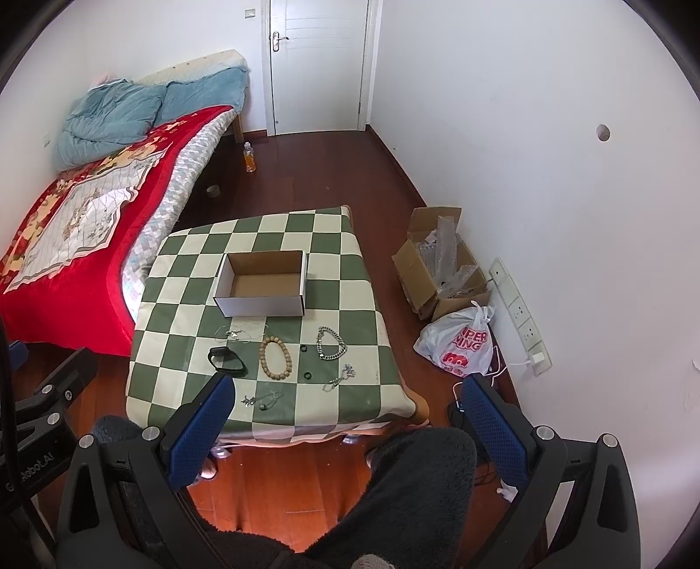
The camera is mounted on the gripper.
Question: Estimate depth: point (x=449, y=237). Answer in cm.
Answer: 103.1 cm

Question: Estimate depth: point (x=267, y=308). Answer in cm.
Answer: 50.2 cm

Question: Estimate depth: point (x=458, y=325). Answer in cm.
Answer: 84.3 cm

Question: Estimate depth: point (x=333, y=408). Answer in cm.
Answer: 42.8 cm

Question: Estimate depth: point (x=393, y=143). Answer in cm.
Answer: 167.8 cm

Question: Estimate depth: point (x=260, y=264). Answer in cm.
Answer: 56.0 cm

